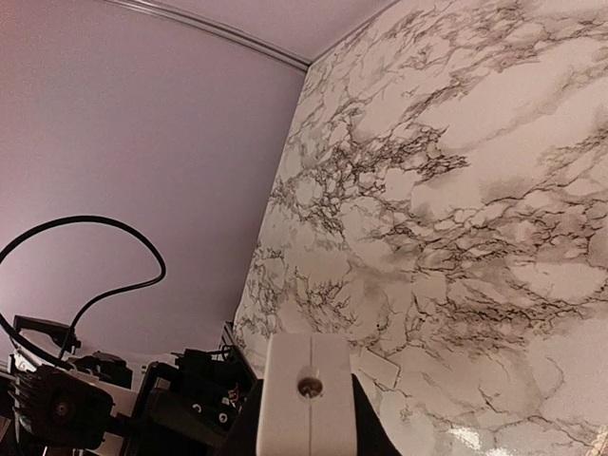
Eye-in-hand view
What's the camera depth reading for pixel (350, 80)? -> 0.545 m
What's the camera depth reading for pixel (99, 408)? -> 0.132 m
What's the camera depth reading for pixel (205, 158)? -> 0.773 m
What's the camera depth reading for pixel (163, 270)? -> 0.751 m
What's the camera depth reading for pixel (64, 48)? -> 0.607 m
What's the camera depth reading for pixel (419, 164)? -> 0.334 m
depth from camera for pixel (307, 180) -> 0.598 m
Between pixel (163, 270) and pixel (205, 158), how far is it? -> 0.293 m
